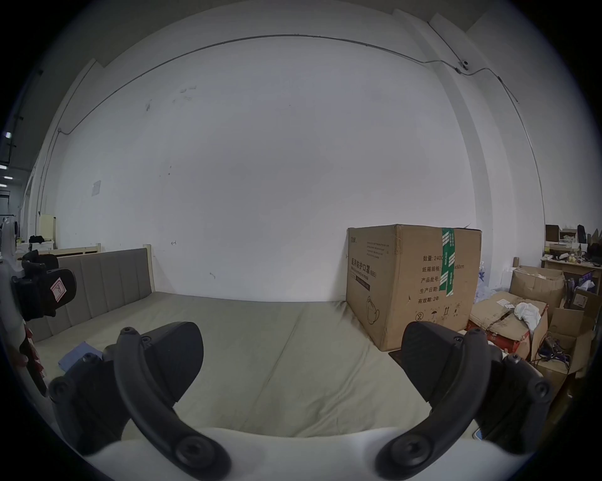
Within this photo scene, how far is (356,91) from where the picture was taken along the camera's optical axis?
1118 mm

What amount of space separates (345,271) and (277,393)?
90.5cm

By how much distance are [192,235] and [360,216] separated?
47.03 inches

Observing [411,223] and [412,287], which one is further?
[411,223]

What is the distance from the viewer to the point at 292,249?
115.9 centimetres

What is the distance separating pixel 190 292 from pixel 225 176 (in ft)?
2.930

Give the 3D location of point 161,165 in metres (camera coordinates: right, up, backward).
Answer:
(-1.156, 0.630, -1.094)

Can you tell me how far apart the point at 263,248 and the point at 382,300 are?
31.24 inches

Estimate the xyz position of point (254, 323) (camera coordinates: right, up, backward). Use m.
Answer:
(-0.237, -0.422, -0.827)

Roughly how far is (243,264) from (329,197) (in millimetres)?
732

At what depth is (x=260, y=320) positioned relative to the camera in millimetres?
854

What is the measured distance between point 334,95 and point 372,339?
1.678 meters

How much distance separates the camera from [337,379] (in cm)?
44.2

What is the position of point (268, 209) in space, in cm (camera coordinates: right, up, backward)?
(-21.3, 20.5, -114.6)

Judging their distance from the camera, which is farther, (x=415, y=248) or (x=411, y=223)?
(x=411, y=223)

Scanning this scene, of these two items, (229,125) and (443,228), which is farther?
(229,125)

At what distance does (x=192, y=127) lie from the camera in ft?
3.596

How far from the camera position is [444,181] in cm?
114.9

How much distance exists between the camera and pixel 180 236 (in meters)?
1.125

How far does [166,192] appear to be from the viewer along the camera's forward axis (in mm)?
1107

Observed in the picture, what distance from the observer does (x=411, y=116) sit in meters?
1.125
